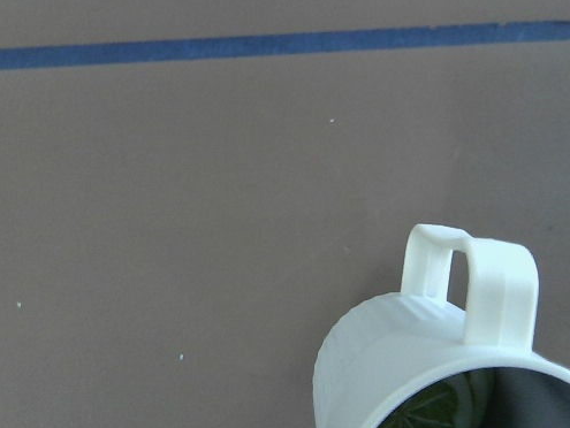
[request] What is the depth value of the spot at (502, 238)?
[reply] approx. 10.0 inches
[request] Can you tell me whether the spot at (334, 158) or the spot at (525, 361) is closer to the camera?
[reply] the spot at (525, 361)
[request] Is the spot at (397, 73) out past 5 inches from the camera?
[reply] yes
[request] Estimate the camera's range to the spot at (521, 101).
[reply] approx. 9.9 inches
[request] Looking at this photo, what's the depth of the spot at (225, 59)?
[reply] approx. 9.9 inches
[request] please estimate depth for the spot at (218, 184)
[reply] approx. 9.9 inches
